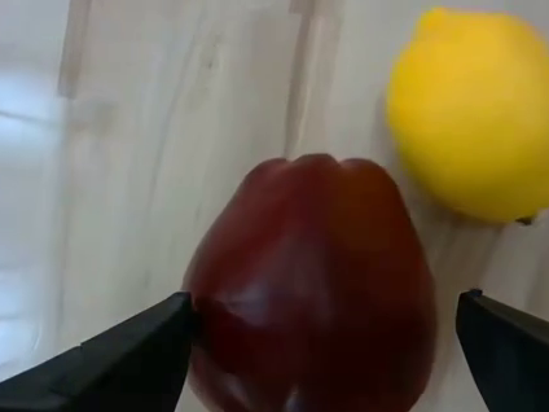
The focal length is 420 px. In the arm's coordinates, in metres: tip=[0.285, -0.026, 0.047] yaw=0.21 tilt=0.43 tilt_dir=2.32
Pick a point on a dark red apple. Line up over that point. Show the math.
Dark red apple: pixel (310, 280)
Going straight down, the gripper lands at: (328, 310)
Gap right in the image ~ -0.002 m
Gap up in the image ~ 0.009 m
Image right, in the arm's axes = (cos(yaw), sin(yaw)) = (cos(0.21), sin(0.21)) = (0.978, 0.208)
Image up, in the arm's axes = (-sin(yaw), cos(yaw)) = (-0.208, 0.978)
Move = gap right * image right + gap up * image up = -0.002 * (0.978, 0.208) + 0.009 * (-0.208, 0.978) = (-0.004, 0.008) m
Goal = tip + move = (0.285, -0.026) + (-0.004, 0.008) = (0.281, -0.018) m
Distance to move = sqrt((-0.004)**2 + 0.008**2) = 0.009 m
Lined up to begin with (within 0.02 m)? 0.009 < 0.02, so yes
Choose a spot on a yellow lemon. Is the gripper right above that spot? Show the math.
Yellow lemon: pixel (486, 114)
Going straight down, the gripper lands at: (328, 310)
Gap right in the image ~ 0.042 m
Gap up in the image ~ 0.051 m
Image right, in the arm's axes = (cos(yaw), sin(yaw)) = (cos(0.21), sin(0.21)) = (0.978, 0.208)
Image up, in the arm's axes = (-sin(yaw), cos(yaw)) = (-0.208, 0.978)
Move = gap right * image right + gap up * image up = 0.042 * (0.978, 0.208) + 0.051 * (-0.208, 0.978) = (0.030, 0.059) m
Goal = tip + move = (0.285, -0.026) + (0.030, 0.059) = (0.315, 0.033) m
Distance to move = sqrt(0.030**2 + 0.059**2) = 0.066 m
Lined up (within 0.02 m)? 0.066 >= 0.02, so no
